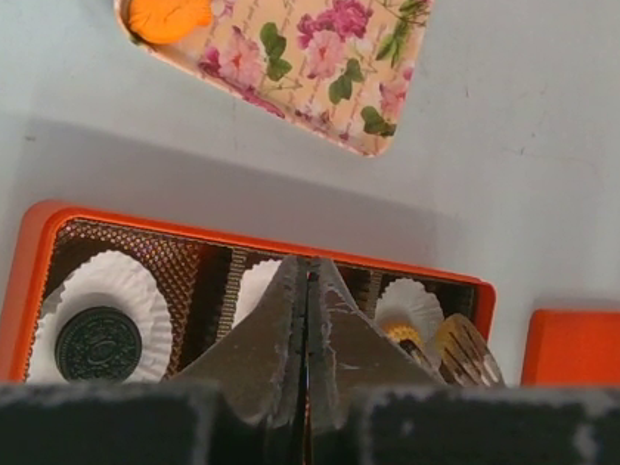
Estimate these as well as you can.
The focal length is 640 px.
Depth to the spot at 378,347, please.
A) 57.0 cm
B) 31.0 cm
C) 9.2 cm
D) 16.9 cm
C
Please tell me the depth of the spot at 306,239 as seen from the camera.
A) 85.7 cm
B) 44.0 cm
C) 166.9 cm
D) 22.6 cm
B
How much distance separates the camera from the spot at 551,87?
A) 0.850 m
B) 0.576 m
B
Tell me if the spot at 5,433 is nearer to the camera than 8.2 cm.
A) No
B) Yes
B
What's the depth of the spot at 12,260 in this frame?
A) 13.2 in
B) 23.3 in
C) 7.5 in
A
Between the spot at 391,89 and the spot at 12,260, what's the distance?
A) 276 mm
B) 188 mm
A
